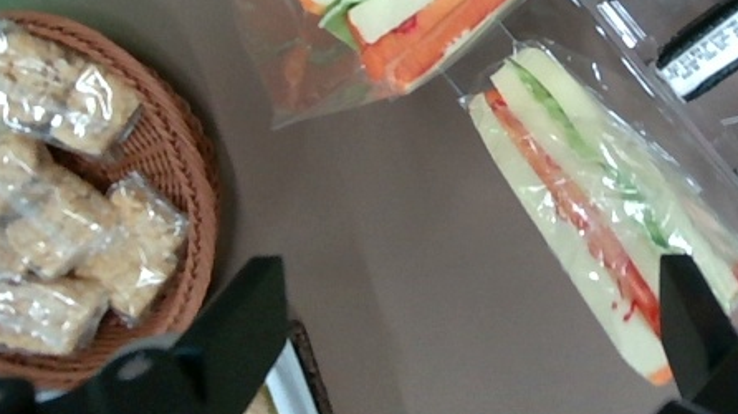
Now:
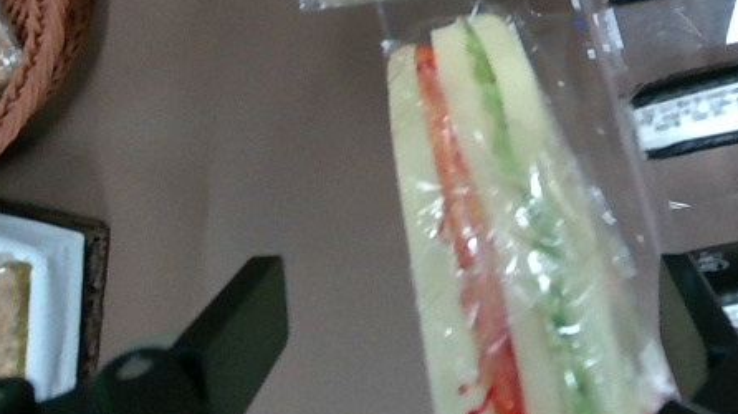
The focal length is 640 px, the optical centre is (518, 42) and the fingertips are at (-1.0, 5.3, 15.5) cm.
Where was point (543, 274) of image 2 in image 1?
[637, 213]
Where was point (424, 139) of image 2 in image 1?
[520, 157]
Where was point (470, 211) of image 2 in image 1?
[572, 192]
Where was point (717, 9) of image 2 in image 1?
out of view
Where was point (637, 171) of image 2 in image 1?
[683, 114]
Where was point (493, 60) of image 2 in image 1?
[543, 81]
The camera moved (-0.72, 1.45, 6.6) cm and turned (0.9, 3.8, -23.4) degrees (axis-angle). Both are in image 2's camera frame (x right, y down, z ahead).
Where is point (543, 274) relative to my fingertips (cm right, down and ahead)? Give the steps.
In image 1: (637, 213)
Lens distortion: small
Without the rotation = (637, 213) rotated by (-0.9, -3.8, 23.4) degrees = (516, 247)
Shift in x = 516 − 543 = -27 px
Pixels from centre = 516 − 518 = -2 px
Depth = (focal length × move right − pixels from centre × move ahead) ÷ shift = (640 × (-0.72) − (-2) × 6.6) ÷ (-27) = (-460.8 − (-13.2)) ÷ (-27) = -447.6 ÷ (-27) = 16.6 cm
Right of the camera = (x − centre x) × depth ÷ focal length = (543 − 518) × 16.6 ÷ 640 = 0.6 cm
Down from the camera = (y − centre y) × depth ÷ focal length = (274 − 42) × 16.6 ÷ 640 = 6.0 cm
Offset = (right, down, depth) − fingertips = (0.6, 6.0, 16.6) − (-1.0, 5.3, 15.5) = (1.6, 0.7, 1.1) cm
Between the fingers? maybe
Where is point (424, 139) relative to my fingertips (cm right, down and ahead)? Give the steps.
In image 1: (520, 157)
Lens distortion: small
Without the rotation = (520, 157) rotated by (-0.9, -3.8, 23.4) degrees = (430, 150)
Shift in y = 150 − 139 = 11 px
Pixels from centre = 150 − 42 = 108 px
Depth = (focal length × move down − pixels from centre × move ahead) ÷ shift = (640 × 1.45 − 108 × 6.6) ÷ 11 = (928 − 712.8) ÷ 11 = 215.2 ÷ 11 = 19.6 cm
Right of the camera = (x − centre x) × depth ÷ focal length = (424 − 518) × 19.6 ÷ 640 = -2.9 cm
Down from the camera = (y − centre y) × depth ÷ focal length = (139 − 42) × 19.6 ÷ 640 = 3.0 cm
Offset = (right, down, depth) − fingertips = (-2.9, 3.0, 19.6) − (-1.0, 5.3, 15.5) = (-1.9, -2.3, 4.1) cm
Between the fingers? no
